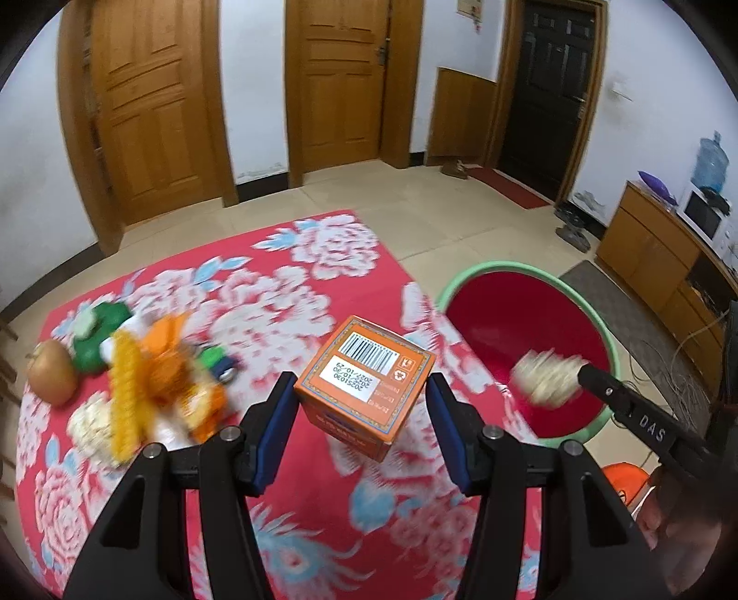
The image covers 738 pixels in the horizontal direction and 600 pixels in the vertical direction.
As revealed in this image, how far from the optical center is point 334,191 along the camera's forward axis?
1.709 meters

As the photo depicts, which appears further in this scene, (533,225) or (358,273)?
(533,225)

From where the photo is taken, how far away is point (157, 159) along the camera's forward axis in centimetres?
127.2

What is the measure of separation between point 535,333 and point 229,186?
173.9cm

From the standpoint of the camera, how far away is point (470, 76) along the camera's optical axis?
1.640 metres

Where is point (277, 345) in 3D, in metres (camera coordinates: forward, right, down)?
(0.237, -0.077, 0.034)

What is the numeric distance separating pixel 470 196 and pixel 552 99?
131.9 centimetres

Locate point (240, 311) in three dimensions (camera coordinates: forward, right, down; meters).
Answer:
(0.261, -0.124, 0.006)

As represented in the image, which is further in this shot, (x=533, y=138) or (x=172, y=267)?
(x=533, y=138)

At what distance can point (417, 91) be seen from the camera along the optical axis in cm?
163.6

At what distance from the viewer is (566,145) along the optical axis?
1.630 m

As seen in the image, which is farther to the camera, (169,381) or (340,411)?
(169,381)

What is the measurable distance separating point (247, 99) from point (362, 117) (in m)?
0.997

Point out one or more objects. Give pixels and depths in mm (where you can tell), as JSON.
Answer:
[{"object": "orange box", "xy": [369, 369], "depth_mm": 110}, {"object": "white wad", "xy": [90, 427]}, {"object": "basin", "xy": [485, 268], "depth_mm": 332}, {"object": "brown onion", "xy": [51, 372]}, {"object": "red floral tablecloth", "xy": [286, 296], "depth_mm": 278}]

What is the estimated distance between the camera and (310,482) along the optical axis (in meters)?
0.160

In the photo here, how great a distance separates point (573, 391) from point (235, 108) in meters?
1.774

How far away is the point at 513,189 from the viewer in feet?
6.648

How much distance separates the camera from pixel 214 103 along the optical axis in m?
1.082
